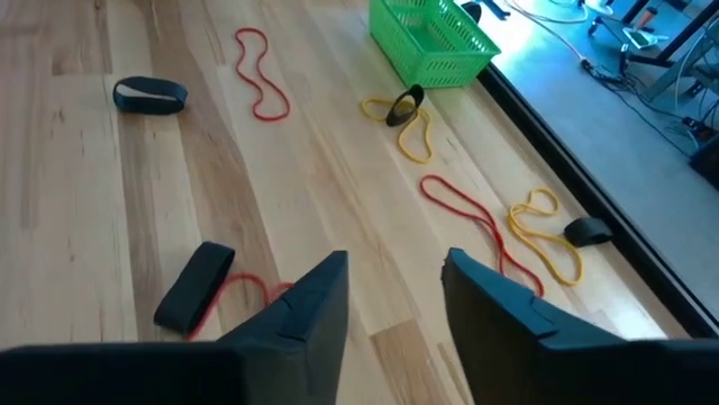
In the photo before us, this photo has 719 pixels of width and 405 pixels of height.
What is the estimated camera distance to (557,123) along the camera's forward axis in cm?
212.9

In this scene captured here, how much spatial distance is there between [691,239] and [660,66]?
170.9cm

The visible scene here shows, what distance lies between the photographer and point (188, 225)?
0.848ft

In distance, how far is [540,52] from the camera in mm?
2638

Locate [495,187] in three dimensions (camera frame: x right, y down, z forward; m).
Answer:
(0.130, -0.015, 0.364)

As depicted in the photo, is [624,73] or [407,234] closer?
[407,234]

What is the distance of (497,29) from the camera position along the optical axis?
8.788ft

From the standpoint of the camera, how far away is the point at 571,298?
0.308 meters

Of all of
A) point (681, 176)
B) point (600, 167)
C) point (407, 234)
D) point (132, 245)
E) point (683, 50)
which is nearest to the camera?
point (132, 245)

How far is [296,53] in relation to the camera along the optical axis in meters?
0.412

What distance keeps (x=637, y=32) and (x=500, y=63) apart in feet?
4.760

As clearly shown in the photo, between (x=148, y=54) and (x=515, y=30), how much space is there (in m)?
2.981

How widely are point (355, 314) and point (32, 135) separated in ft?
0.896

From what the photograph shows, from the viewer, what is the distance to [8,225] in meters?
0.227

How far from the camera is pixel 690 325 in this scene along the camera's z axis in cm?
31.7

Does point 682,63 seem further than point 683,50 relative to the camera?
No

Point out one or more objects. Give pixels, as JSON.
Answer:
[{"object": "yellow band", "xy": [418, 128]}, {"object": "black band", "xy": [193, 286]}]

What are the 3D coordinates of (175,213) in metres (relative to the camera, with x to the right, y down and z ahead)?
(-0.138, 0.008, 0.261)
